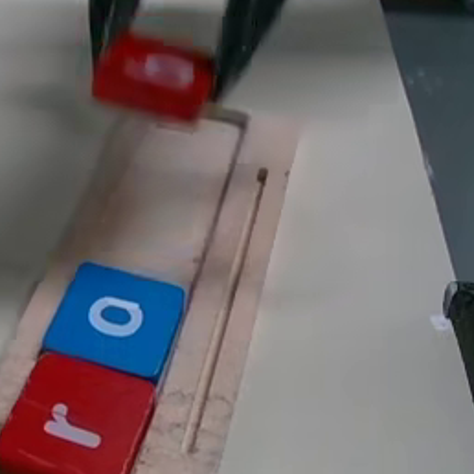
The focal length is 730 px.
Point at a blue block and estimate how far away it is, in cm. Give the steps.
Pixel: (116, 320)
Edges: (60, 303), (173, 336)
Size in the image = sqrt((173 - 60)**2 + (336 - 303)**2) = 118 px
True size ~ 3.1 cm
Depth = focal length * true size / size in the image = 730 * 3.1 / 118 = 19.2 cm
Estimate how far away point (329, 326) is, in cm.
20.3
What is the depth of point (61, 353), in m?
0.18
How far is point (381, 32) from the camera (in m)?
0.31
